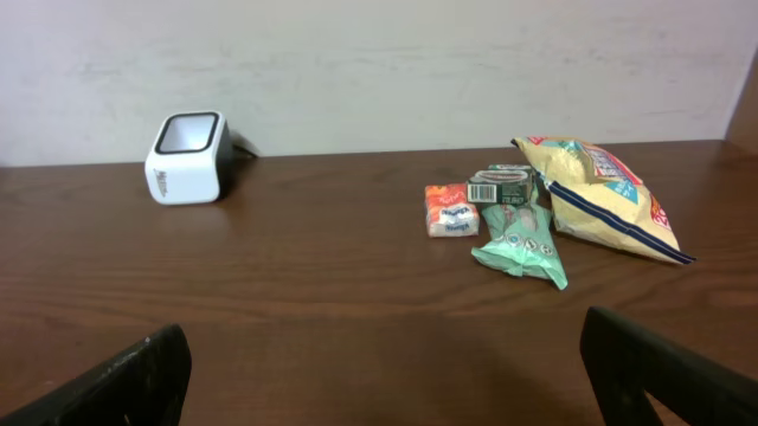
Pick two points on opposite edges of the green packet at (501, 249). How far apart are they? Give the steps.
True size: about 7.1 cm
Edge pixels: (475, 256), (551, 237)
Apparent size = sqrt((551 - 475)^2 + (256 - 237)^2) = 78 px
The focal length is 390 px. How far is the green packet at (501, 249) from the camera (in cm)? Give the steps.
Depth = focal length * true size / apparent size = 390 * 7.1 / 78 = 35.5 cm
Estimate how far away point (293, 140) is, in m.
0.598
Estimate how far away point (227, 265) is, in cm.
38.9
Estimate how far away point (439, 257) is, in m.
0.387
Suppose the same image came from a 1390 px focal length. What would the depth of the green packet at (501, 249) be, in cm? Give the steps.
Depth = focal length * true size / apparent size = 1390 * 7.1 / 78 = 126.5 cm
